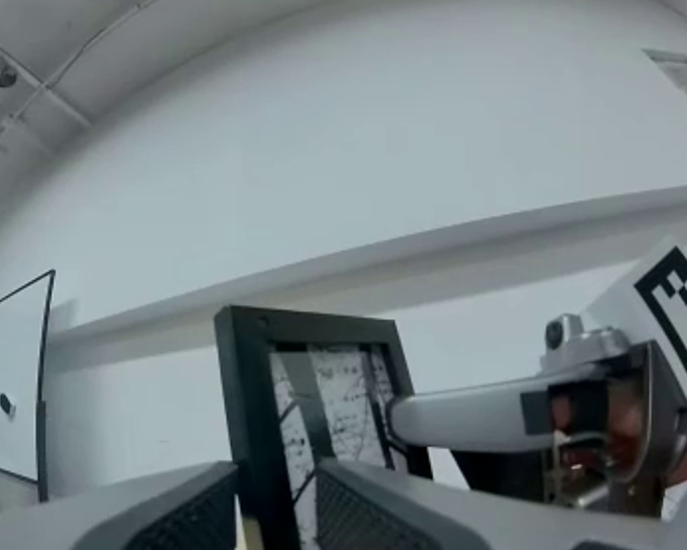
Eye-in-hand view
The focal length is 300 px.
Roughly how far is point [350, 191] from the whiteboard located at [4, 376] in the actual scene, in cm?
168.1 centimeters.
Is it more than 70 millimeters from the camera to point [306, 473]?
Yes.
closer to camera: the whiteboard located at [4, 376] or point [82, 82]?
The whiteboard located at [4, 376].
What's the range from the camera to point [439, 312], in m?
0.868 meters.
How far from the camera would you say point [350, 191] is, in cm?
90.5 centimeters.
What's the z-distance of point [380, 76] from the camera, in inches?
42.9 inches.
